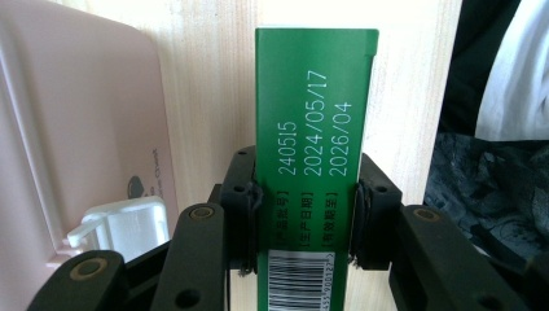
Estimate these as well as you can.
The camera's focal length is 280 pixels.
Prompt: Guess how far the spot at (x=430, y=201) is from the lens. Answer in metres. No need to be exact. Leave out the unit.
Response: 0.27

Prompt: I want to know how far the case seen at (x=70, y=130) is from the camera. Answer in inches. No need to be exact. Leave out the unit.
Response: 4

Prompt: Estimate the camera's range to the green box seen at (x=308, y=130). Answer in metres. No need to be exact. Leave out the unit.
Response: 0.07

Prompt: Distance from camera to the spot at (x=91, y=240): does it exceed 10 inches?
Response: no

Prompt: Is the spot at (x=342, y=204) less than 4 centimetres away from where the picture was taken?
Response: no

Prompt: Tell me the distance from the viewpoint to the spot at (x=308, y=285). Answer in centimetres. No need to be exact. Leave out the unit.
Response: 9

